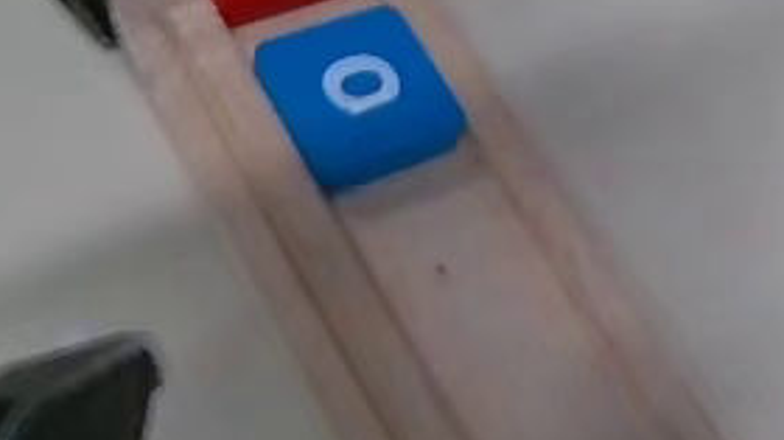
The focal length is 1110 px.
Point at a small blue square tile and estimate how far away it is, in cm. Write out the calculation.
Pixel: (357, 88)
Opposite edges: (324, 24), (398, 171)
Size in the image = √((398 - 324)² + (171 - 24)²) = 165 px
True size ≈ 3.5 cm
Depth = focal length · true size / size in the image = 1110 · 3.5 / 165 = 23.5 cm
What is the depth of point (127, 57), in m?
0.232
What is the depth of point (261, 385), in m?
0.202
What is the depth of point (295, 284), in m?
0.212
